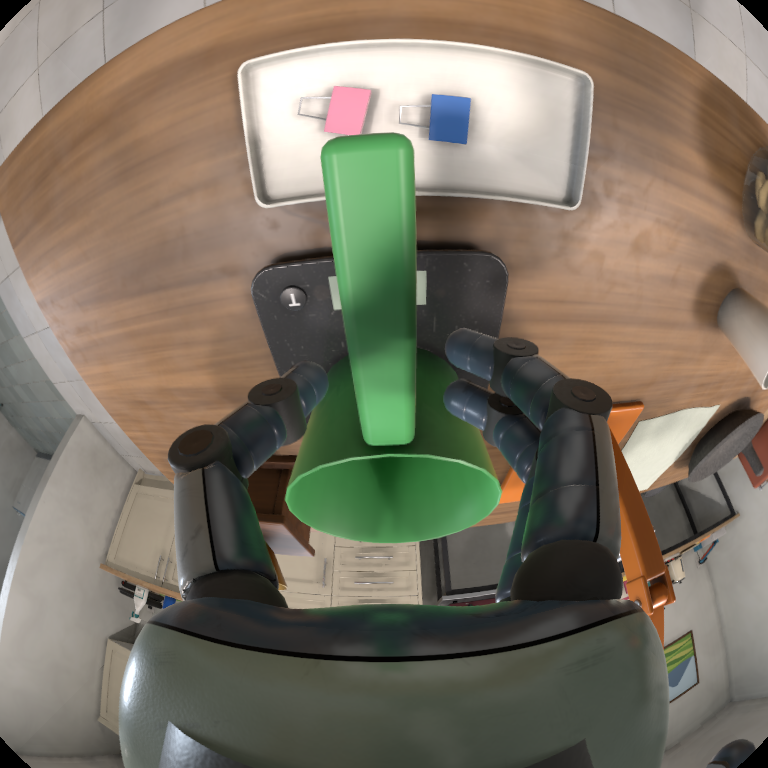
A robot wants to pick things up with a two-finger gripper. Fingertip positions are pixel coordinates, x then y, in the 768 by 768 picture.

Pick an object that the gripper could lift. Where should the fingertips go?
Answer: [[444, 88], [446, 153]]

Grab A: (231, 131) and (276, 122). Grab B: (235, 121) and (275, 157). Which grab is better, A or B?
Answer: A

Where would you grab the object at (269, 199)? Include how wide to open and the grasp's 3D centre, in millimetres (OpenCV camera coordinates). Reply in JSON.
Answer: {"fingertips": [[422, 27], [424, 68]], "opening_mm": 28, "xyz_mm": [21, -178, 97]}

